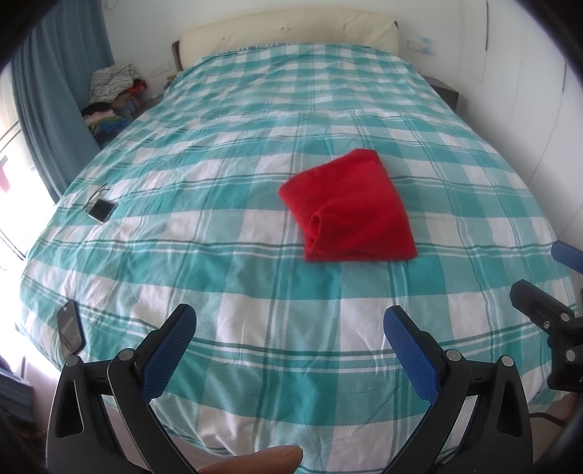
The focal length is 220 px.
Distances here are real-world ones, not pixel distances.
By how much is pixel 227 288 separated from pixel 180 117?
2.897 ft

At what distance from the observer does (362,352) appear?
0.816ft

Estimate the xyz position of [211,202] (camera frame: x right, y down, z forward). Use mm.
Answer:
(-159, -81, 436)

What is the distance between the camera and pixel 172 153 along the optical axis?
23.52 inches

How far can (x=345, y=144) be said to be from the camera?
50.3 centimetres

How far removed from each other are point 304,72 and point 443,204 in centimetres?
109.7

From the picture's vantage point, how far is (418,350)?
0.232 feet

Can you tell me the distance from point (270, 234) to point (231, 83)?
3.747 ft

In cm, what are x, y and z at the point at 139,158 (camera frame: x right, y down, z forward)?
(-53.4, -29.6, 63.2)

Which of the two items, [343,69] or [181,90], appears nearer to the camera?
[343,69]

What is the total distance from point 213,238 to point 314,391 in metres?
0.298

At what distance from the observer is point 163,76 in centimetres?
139.7

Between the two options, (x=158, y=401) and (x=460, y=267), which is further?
(x=460, y=267)

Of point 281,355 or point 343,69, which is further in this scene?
point 343,69

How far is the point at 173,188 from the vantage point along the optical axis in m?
0.481

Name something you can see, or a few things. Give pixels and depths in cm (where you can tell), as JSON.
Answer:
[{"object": "teal-and-white checked bed", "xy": [218, 153], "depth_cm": 53.9}, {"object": "red garment", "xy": [349, 211], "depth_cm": 35.2}, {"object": "dark phone", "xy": [70, 327]}, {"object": "cable", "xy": [95, 193]}, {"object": "headboard", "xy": [287, 32]}]

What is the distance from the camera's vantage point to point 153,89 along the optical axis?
4.854ft

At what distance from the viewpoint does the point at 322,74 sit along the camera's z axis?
96.3cm
